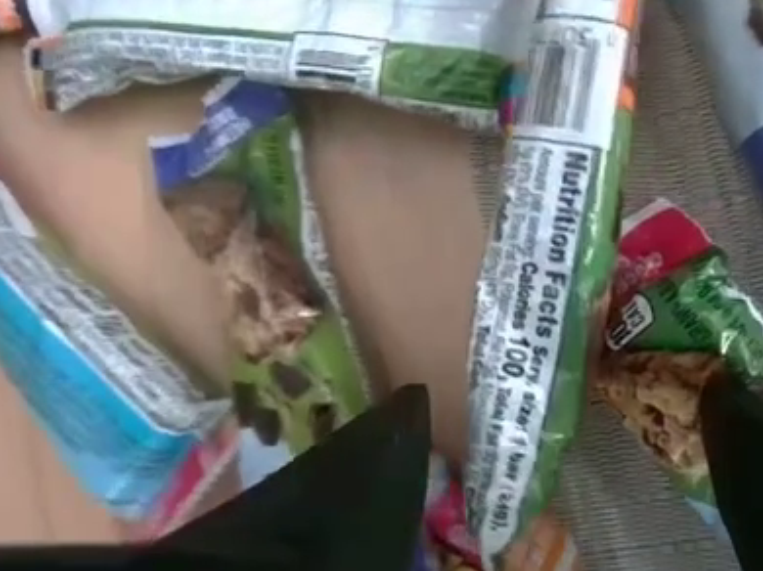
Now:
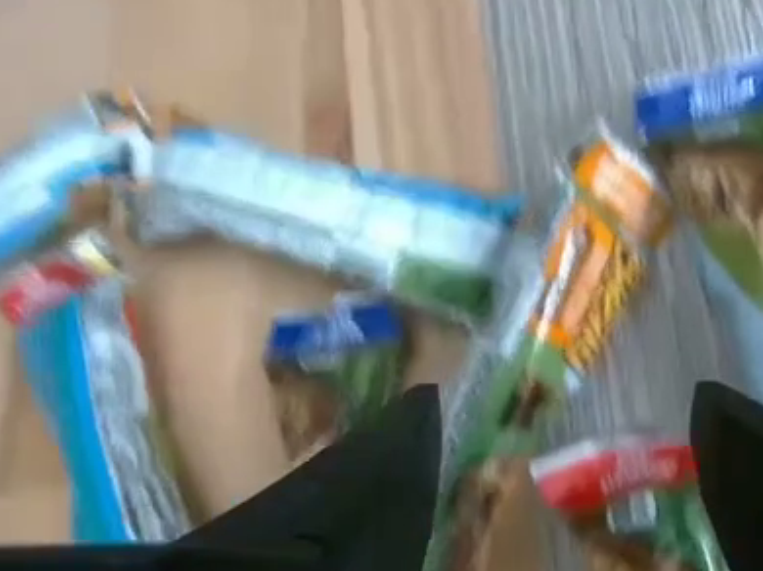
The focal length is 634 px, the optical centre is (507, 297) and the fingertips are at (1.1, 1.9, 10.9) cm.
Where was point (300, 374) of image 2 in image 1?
[192, 183]
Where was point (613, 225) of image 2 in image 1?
out of view
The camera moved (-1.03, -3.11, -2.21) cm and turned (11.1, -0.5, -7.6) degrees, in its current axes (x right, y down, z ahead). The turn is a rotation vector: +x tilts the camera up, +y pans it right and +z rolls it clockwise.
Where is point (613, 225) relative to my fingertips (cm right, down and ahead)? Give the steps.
Match in image 1: out of view, so can't triangulate
Depth by eye ≈ 15.5 cm
Right of the camera = (x - centre x) · depth / focal length = (613 - 507) · 15.5 / 634 = 2.6 cm
Down from the camera = (y - centre y) · depth / focal length = (225 - 297) · 15.5 / 634 = -1.8 cm
From the fingertips = (right, down, depth) - fingertips = (2.6, -1.8, 15.5) - (1.1, 1.9, 10.9) = (1.5, -3.7, 4.6) cm
Between the fingers? no
